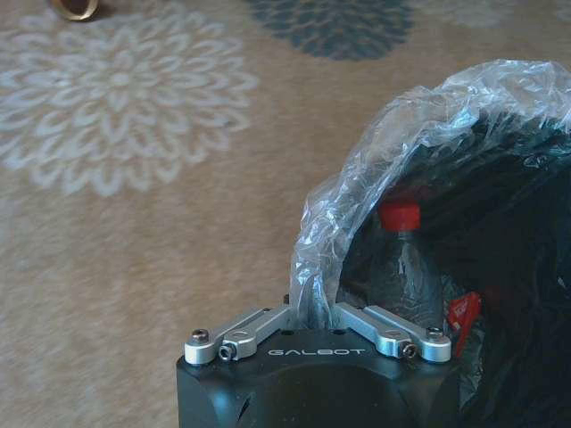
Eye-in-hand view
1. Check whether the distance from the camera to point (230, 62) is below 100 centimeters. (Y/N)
Y
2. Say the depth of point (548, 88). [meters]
0.179 meters
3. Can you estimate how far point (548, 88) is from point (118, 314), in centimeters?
46.2 centimeters
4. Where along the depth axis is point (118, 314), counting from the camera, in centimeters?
42.9 centimeters
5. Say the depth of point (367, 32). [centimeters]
73.0 centimeters
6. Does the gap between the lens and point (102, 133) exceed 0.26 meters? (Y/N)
Y
